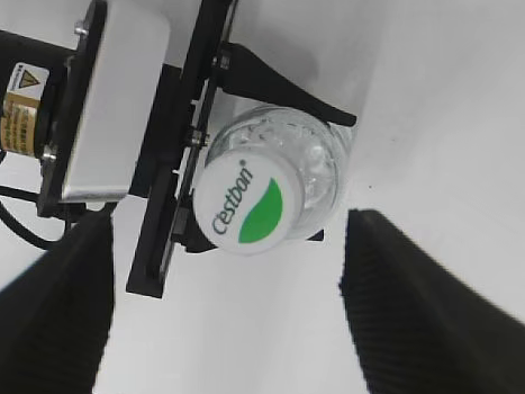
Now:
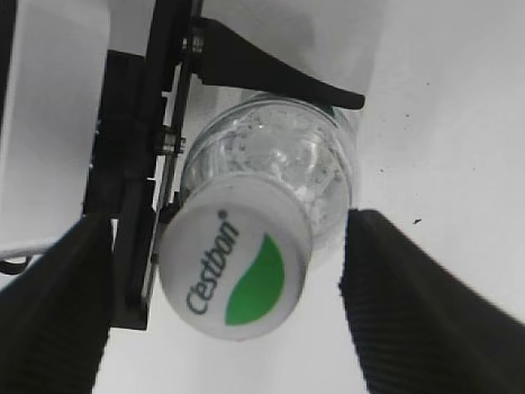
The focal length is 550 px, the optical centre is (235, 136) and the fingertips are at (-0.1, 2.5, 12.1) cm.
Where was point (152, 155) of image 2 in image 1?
[181, 147]
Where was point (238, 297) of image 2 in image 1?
[249, 223]
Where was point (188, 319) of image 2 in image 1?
[212, 238]
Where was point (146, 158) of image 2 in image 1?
[177, 148]
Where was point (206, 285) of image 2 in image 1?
[227, 213]
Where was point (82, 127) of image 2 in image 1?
[142, 108]
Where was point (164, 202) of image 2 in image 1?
[185, 192]
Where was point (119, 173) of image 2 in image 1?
[156, 157]
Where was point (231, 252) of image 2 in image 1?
[247, 189]
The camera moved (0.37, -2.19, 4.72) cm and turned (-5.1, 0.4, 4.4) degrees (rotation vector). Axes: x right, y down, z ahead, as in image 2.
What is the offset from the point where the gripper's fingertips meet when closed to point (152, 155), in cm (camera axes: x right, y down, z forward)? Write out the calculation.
Same point in image 1: (181, 147)
Lens distortion: small
Without the rotation = (181, 147) rotated by (5.1, -0.4, -4.4) degrees = (176, 102)
Shift in y = 102 - 155 = -53 px
Pixels from centre = 102 - 136 = -34 px
Depth = (focal length * move down - pixels from centre * move ahead) / shift = (550 * (-2.19) - (-34) * 4.72) / (-53) = (-1204.5 - (-160.48)) / (-53) = -1044.02 / (-53) = 19.7 cm
Right of the camera = (x - centre x) * depth / focal length = (152 - 235) * 19.7 / 550 = -3.0 cm
Down from the camera = (y - centre y) * depth / focal length = (155 - 136) * 19.7 / 550 = 0.7 cm
From the fingertips = (right, down, depth) - fingertips = (-3.0, 0.7, 19.7) - (-0.1, 2.5, 12.1) = (-2.9, -1.8, 7.6) cm
Is that point where the fingertips would close? no
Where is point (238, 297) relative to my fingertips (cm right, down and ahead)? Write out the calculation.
Same point in image 1: (249, 223)
Lens distortion: small
Without the rotation = (249, 223) rotated by (5.1, -0.4, -4.4) degrees = (250, 172)
Shift in y = 172 - 297 = -125 px
Pixels from centre = 172 - 136 = 36 px
Depth = (focal length * move down - pixels from centre * move ahead) / shift = (550 * (-2.19) - 36 * 4.72) / (-125) = (-1204.5 - 169.92) / (-125) = -1374.42 / (-125) = 11.0 cm
Right of the camera = (x - centre x) * depth / focal length = (238 - 235) * 11.0 / 550 = 0.1 cm
Down from the camera = (y - centre y) * depth / focal length = (297 - 136) * 11.0 / 550 = 3.2 cm
From the fingertips = (right, down, depth) - fingertips = (0.1, 3.2, 11.0) - (-0.1, 2.5, 12.1) = (0.2, 0.7, -1.1) cm
Is that point where the fingertips would close? yes
